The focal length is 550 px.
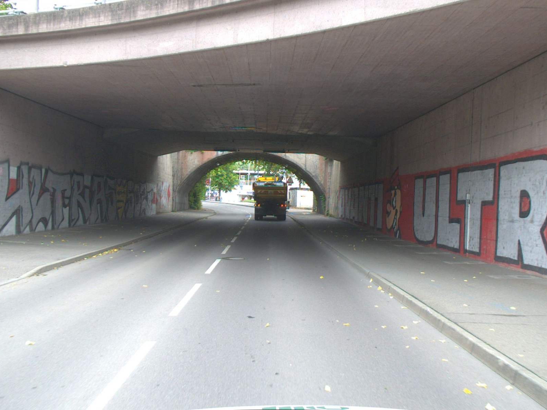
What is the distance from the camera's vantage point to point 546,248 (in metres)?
11.3

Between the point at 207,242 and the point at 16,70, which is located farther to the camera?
the point at 207,242

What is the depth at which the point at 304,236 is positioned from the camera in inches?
992

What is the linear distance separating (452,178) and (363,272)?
6.12 metres

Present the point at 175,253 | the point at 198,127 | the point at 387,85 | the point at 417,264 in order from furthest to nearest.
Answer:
the point at 198,127 > the point at 175,253 > the point at 387,85 > the point at 417,264

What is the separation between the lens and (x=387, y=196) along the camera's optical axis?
25.9 m

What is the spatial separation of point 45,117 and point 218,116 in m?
6.43

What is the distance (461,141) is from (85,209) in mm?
16925

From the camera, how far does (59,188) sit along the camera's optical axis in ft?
72.5

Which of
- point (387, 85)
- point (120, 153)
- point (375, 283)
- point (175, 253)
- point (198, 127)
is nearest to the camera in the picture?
point (375, 283)

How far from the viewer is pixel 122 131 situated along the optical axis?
27.9m

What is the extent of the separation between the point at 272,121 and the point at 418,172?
6488 millimetres

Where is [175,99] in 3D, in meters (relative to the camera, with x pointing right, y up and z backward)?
(-3.23, 3.31, -18.19)

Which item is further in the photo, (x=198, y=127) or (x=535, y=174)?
(x=198, y=127)

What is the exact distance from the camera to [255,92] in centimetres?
1664

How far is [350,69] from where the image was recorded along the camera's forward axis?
13333mm

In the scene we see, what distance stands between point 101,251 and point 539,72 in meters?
12.2

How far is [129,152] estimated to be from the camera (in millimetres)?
33045

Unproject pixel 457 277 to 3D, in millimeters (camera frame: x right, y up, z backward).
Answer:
(3692, -1398, -11065)

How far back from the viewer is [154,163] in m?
40.6

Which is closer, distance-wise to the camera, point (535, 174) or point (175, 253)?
point (535, 174)

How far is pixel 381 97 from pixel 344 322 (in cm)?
1089

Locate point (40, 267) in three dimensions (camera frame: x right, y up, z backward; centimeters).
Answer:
(-499, -127, -1185)
